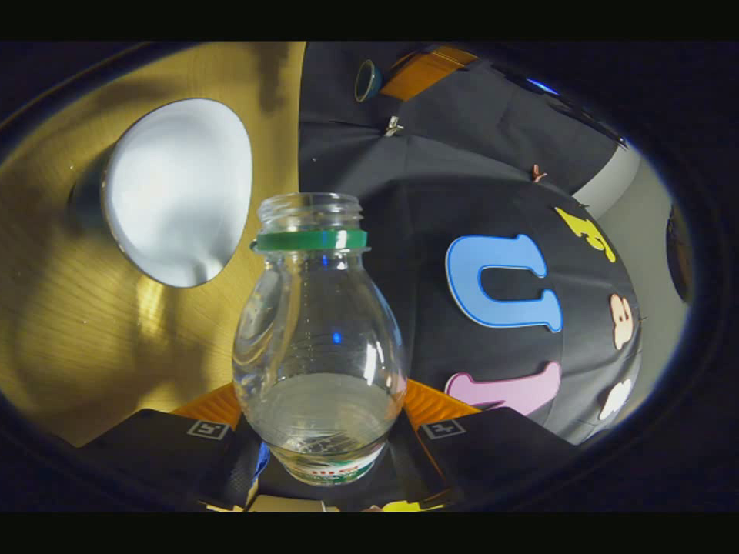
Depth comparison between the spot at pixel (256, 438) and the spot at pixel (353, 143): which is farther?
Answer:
spot at pixel (353, 143)
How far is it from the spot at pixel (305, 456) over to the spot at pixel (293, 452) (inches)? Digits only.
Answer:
0.2
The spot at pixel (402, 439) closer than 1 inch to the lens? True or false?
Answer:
False.
